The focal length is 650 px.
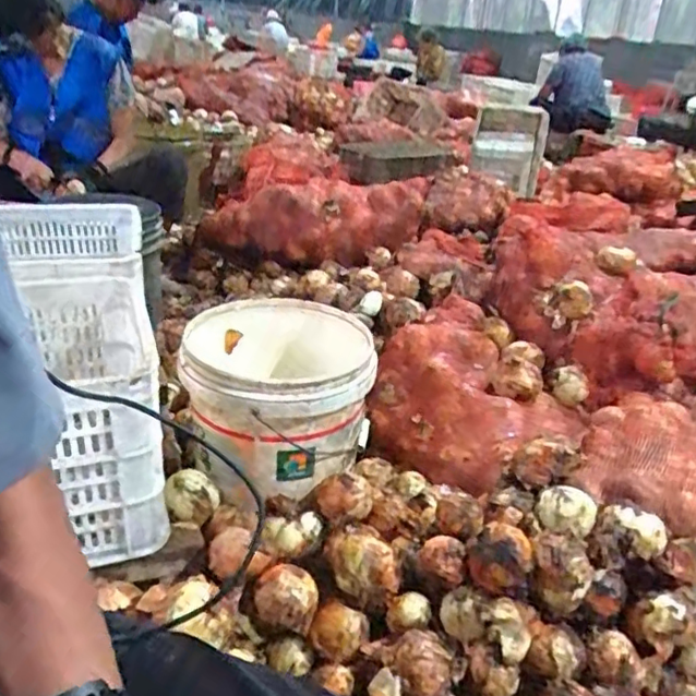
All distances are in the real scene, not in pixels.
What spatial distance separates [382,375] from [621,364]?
479 millimetres

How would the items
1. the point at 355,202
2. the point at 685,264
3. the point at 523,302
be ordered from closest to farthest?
the point at 523,302, the point at 685,264, the point at 355,202

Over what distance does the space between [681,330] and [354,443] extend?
2.634 ft

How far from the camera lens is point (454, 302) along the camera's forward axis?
144.6 centimetres

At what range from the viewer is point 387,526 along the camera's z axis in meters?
1.02

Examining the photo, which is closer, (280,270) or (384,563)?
(384,563)

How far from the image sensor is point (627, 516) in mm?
917

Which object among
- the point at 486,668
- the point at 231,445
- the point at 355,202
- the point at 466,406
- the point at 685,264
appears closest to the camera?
the point at 486,668

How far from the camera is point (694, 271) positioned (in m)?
1.75

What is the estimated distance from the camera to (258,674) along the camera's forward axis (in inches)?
16.84

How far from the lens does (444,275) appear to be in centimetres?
154.3

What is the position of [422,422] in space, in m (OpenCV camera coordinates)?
(0.142, 0.142, 1.235)

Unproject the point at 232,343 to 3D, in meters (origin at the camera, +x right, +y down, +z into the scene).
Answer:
(-0.204, -0.009, 1.149)

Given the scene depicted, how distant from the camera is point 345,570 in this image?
89.0 cm

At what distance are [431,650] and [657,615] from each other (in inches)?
12.10

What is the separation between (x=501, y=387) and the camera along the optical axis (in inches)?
48.21

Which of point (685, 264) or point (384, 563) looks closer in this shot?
point (384, 563)

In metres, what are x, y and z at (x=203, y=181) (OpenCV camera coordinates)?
(-0.613, -0.705, 2.754)

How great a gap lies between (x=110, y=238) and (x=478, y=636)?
3.313 ft

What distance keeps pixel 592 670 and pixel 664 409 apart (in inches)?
19.07

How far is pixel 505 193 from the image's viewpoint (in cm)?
259.6

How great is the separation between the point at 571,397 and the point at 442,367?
0.844 ft
